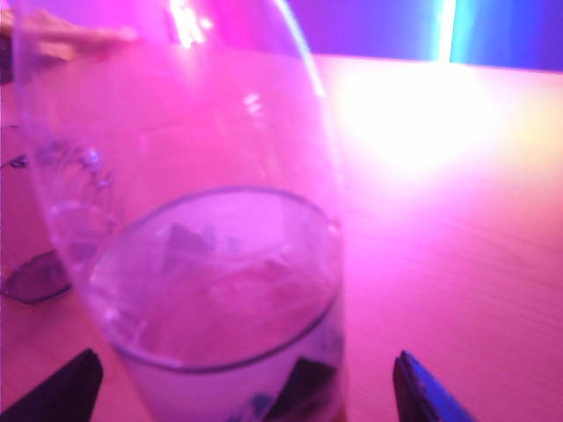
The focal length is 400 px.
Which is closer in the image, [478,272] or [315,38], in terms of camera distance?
[478,272]

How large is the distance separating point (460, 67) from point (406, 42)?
133.4 centimetres

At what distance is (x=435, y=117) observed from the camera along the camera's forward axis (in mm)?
458

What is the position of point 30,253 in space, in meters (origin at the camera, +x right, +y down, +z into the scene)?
(-0.166, 0.028, 0.261)

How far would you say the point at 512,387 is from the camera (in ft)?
0.651

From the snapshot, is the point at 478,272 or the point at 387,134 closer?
the point at 478,272

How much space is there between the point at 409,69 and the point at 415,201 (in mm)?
341

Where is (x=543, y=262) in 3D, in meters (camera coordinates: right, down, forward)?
(0.168, 0.034, 0.263)

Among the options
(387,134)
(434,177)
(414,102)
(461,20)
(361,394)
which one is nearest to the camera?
(361,394)

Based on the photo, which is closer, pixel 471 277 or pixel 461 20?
pixel 471 277

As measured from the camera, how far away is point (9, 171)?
232mm

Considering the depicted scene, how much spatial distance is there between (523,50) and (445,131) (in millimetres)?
1448

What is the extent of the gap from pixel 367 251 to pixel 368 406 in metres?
0.114

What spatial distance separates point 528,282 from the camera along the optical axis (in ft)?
0.822

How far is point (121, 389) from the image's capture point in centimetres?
22.1

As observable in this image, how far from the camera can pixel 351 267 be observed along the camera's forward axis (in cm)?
27.9

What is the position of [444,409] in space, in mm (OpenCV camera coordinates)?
(31, 39, 78)

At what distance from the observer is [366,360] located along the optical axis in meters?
0.219

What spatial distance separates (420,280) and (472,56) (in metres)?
1.708

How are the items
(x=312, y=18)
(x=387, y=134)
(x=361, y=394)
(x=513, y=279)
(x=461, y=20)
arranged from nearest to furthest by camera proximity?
(x=361, y=394), (x=513, y=279), (x=387, y=134), (x=461, y=20), (x=312, y=18)

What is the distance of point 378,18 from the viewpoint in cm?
178.2

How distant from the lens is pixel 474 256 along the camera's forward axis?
274mm

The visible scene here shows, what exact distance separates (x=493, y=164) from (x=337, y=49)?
69.62 inches
